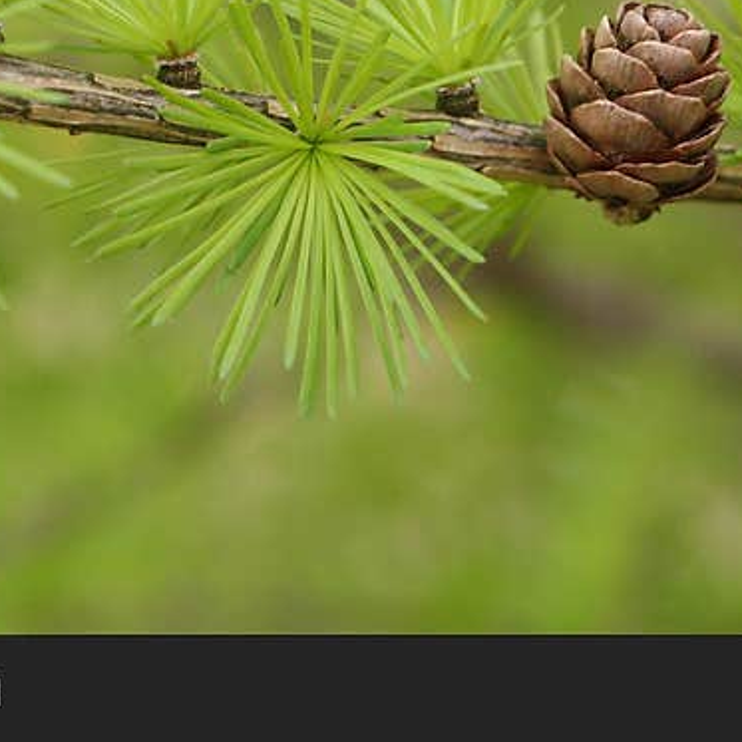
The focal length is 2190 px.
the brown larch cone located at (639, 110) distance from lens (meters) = 0.237
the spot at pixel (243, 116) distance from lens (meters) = 0.236
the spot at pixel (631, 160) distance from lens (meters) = 0.239
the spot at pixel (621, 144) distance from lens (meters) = 0.239
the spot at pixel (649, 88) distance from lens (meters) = 0.238
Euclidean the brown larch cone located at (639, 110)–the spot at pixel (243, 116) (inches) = 1.7
